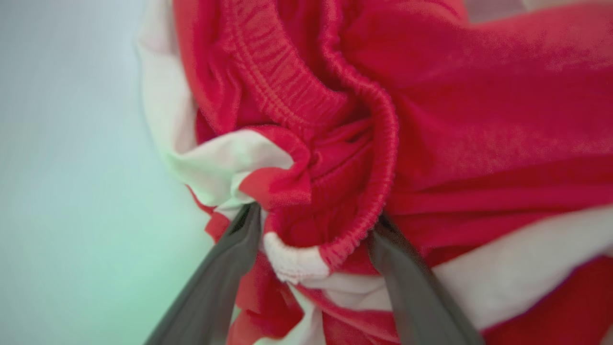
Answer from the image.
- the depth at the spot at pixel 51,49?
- 10.5 cm
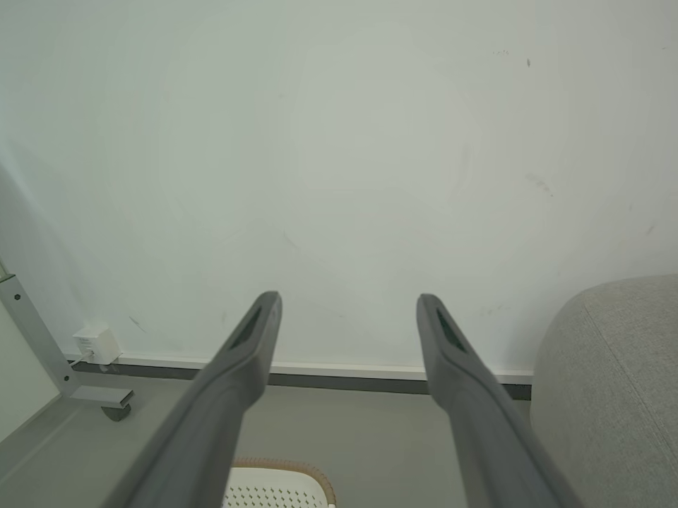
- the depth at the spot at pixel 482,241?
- 56.3 cm
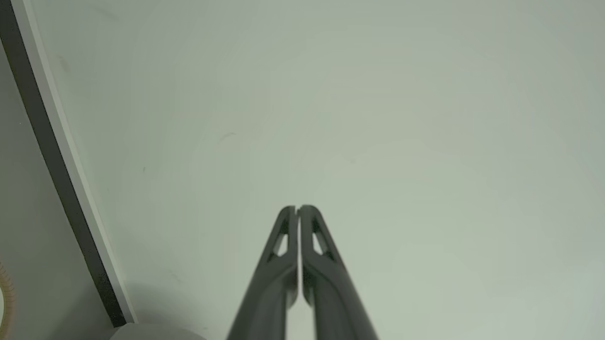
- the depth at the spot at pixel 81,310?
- 67.7 cm
